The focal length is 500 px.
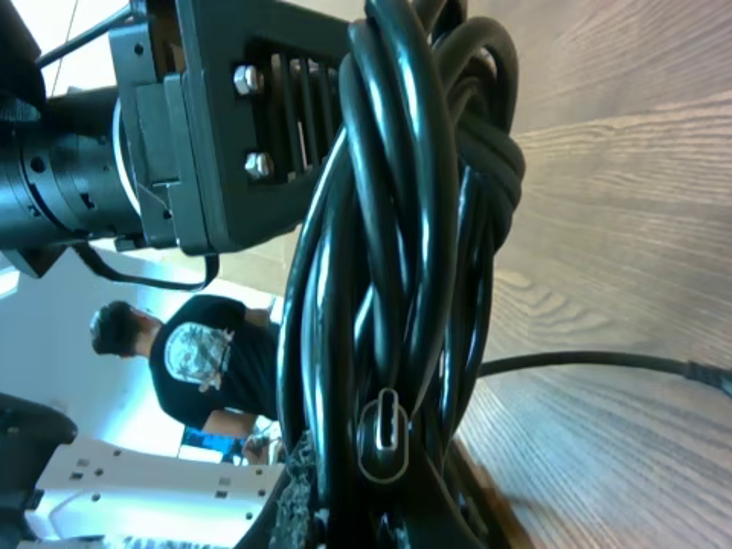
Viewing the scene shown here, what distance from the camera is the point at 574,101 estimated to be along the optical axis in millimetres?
503

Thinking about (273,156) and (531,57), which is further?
(531,57)

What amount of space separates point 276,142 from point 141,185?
4.3 centimetres

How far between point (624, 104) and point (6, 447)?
0.551 meters

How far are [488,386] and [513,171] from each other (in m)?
0.428

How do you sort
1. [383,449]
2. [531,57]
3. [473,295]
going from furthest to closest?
[531,57] → [473,295] → [383,449]

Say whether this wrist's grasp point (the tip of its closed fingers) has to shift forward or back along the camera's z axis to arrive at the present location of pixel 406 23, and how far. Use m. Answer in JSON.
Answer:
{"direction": "back", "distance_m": 0.019}

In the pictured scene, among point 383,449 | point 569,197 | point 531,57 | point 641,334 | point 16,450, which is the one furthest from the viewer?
point 531,57

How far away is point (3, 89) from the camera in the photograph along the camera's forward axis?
163mm

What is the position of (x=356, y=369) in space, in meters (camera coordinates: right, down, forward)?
(-0.002, 0.016, 0.083)

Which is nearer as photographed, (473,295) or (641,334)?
(473,295)

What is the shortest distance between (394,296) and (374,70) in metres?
0.036

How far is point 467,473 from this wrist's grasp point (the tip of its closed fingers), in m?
0.454

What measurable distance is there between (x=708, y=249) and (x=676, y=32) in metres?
0.195

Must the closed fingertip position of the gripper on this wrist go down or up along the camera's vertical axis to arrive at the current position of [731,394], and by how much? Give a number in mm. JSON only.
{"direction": "down", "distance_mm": 28}

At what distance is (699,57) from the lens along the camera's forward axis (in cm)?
34.3

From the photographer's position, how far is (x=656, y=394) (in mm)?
300

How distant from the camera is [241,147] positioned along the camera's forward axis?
125mm

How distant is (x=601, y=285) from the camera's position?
0.378 meters

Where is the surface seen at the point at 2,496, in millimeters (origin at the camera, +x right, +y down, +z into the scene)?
(-246, 150, 339)

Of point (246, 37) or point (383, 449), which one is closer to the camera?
point (383, 449)

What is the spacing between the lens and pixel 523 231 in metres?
0.533

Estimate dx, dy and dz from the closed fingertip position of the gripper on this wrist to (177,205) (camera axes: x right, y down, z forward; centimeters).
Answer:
(-5.2, -5.3, 3.8)

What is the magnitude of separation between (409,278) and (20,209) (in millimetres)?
163

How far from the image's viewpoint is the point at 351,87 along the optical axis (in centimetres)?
7.9

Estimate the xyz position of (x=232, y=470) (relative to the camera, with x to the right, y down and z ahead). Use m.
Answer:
(-0.104, 0.153, 0.389)

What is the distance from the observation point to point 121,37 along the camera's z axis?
0.432ft
